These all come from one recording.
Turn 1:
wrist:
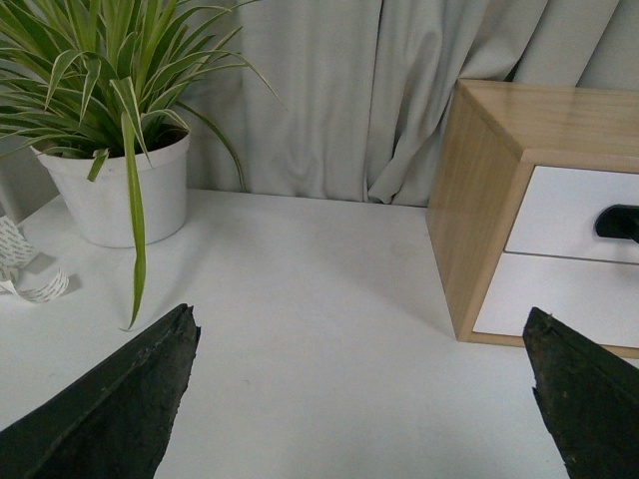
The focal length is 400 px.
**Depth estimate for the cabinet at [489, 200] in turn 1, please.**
35 centimeters

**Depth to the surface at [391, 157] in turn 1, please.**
58 centimeters

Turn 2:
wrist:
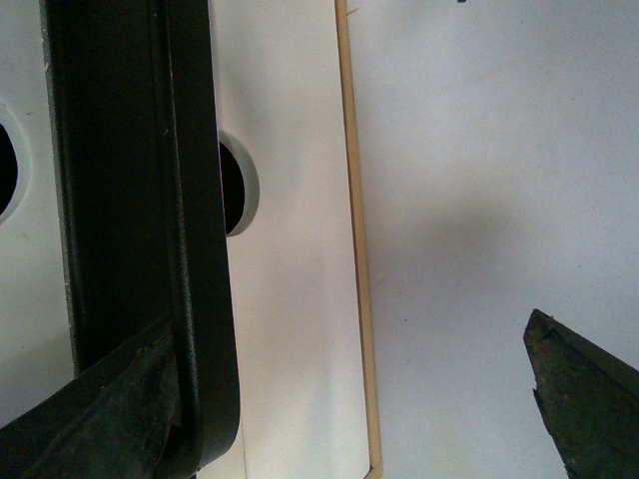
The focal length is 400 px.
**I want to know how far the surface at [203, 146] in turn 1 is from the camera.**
63 centimeters

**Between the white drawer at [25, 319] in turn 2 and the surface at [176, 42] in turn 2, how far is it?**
7 centimeters

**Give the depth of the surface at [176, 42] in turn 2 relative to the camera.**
9 centimeters

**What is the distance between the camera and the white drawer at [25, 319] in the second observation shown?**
9 centimeters

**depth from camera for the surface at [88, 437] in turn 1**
6 centimeters

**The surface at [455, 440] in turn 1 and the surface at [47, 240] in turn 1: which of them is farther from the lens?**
the surface at [47, 240] in turn 1

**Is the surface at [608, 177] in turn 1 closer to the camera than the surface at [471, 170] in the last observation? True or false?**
false

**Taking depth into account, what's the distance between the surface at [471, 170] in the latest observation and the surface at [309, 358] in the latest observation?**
12 centimeters

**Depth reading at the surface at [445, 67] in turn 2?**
21 centimeters

